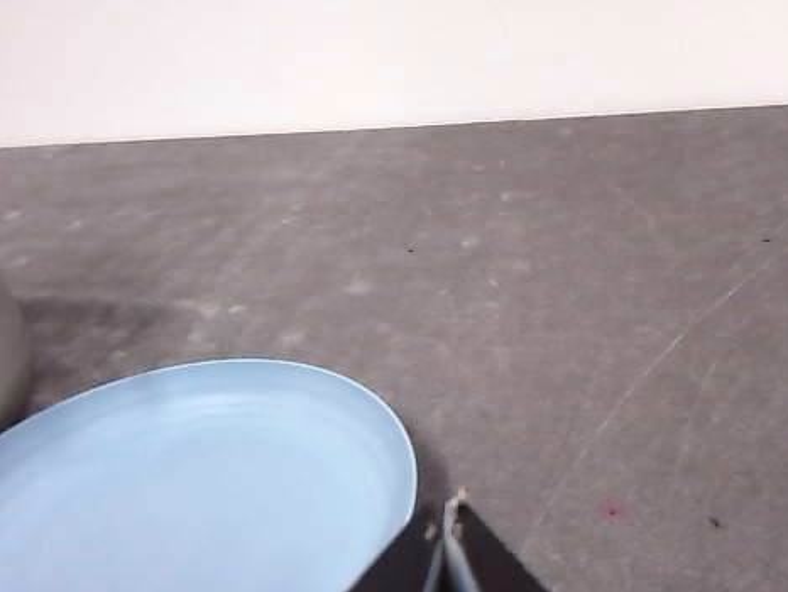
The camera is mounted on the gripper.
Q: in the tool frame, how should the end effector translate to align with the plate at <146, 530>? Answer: Correction is 12.0cm left and 9.7cm down.
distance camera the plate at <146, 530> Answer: Close to 30.8cm.
